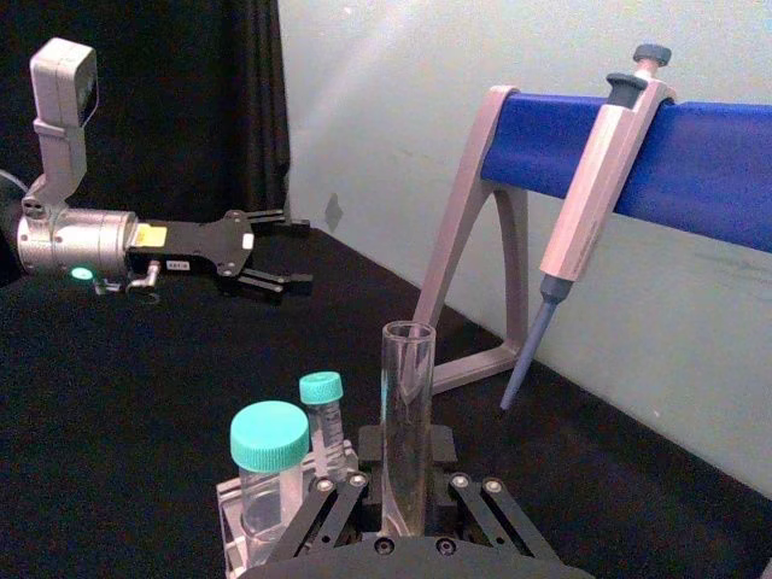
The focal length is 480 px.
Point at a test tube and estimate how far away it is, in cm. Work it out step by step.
Location: (408, 491)
Opposite edges: (382, 427), (430, 429)
Span in the image = √((430 - 382)² + (429 - 427)²) = 48 px
Actual span ≈ 1.5 cm
Distance from the camera = focal length · actual span / span in the image = 480 · 1.5 / 48 = 15.0 cm
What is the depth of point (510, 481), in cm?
35.8
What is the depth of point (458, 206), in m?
0.388
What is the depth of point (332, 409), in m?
0.242
